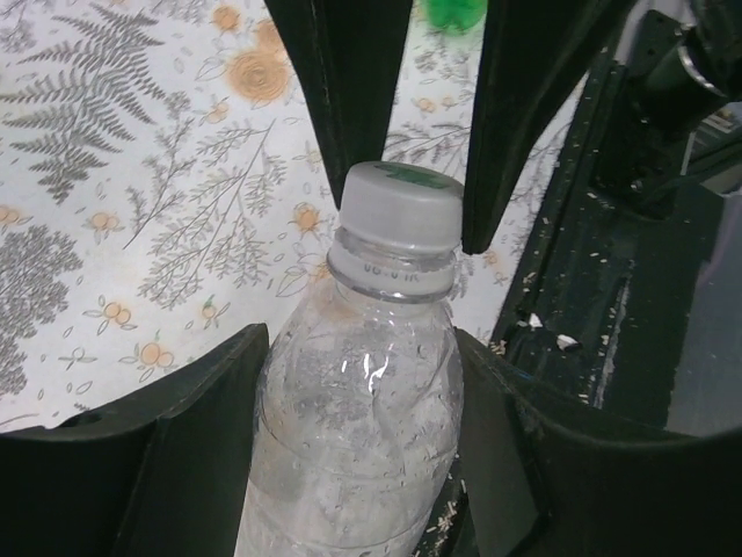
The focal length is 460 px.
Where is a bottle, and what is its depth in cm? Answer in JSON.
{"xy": [359, 403], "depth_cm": 10.6}
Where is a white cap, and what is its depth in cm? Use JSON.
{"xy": [398, 205], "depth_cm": 9.4}
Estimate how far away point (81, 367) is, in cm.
27.1
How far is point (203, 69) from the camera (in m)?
0.332
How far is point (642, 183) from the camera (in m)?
0.363
